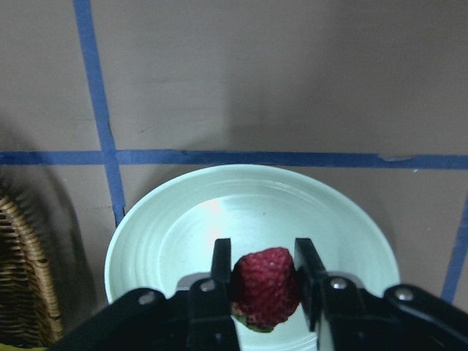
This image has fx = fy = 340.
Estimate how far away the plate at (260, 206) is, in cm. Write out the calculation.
Physical size ~ 16.2 cm
Opposite edges: (114, 235), (377, 228)
Size in the image = sqrt((377 - 114)**2 + (235 - 228)**2) = 263 px
Depth = focal length * physical size / size in the image = 340 * 16.2 / 263 = 20.9 cm
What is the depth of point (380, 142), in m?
0.208
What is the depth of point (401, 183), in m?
0.217
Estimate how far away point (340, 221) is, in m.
0.215
